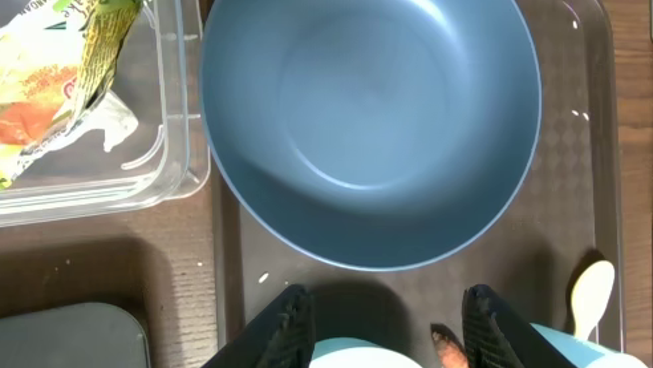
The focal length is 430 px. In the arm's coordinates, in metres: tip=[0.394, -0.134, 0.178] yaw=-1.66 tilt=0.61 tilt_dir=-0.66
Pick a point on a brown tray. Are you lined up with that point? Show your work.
Brown tray: pixel (560, 221)
Going straight down, the gripper lands at: (288, 231)
Gap right in the image ≈ 0.218 m
Gap up in the image ≈ -0.006 m, ignoring height (the point only appears above the landing spot because of the viewpoint)
Image right, in the arm's axes = (cos(yaw), sin(yaw)) = (cos(-1.66), sin(-1.66)) = (-0.089, -0.996)
Image up, in the arm's axes = (-sin(yaw), cos(yaw)) = (0.996, -0.089)
Move = gap right × image right + gap up × image up = 0.218 × (-0.089, -0.996) + (-0.006) × (0.996, -0.089) = (-0.025, -0.217) m
New position = tip + move = (0.394, -0.134) + (-0.025, -0.217) = (0.369, -0.351) m
Distance to move = √((-0.025)² + (-0.217)²) = 0.218 m
Lined up (within 0.02 m)? 0.218 ≥ 0.02, so no
